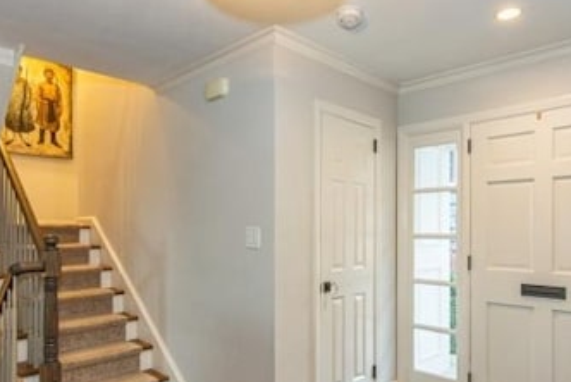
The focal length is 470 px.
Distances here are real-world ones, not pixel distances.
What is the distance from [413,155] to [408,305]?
1130 mm

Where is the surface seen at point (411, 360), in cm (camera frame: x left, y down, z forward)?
(-96, 129, 344)

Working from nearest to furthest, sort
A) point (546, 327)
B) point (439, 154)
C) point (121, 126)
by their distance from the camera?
point (546, 327)
point (439, 154)
point (121, 126)

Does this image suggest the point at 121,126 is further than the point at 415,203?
Yes

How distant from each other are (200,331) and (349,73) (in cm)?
202

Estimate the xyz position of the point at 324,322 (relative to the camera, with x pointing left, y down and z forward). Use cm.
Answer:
(-25, 84, 289)

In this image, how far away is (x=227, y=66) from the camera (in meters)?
3.00

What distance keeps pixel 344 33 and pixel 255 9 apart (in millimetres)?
565

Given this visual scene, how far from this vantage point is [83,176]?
4822 millimetres

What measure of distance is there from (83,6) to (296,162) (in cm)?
136

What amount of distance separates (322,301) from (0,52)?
8.09 ft

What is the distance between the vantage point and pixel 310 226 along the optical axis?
2.85 meters

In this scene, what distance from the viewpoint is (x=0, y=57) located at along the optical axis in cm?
288

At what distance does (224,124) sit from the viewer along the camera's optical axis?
9.89 feet

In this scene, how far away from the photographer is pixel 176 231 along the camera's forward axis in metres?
3.37

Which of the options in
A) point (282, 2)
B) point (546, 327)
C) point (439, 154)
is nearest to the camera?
point (282, 2)

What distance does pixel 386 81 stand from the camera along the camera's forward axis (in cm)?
348

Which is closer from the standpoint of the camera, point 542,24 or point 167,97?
point 542,24

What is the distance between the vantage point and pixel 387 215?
3.48 meters

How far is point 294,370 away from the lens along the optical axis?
2702 millimetres

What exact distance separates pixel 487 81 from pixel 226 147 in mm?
1780

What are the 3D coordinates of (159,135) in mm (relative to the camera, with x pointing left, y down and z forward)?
(965, -414, 3610)

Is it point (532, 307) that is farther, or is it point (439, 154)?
point (439, 154)
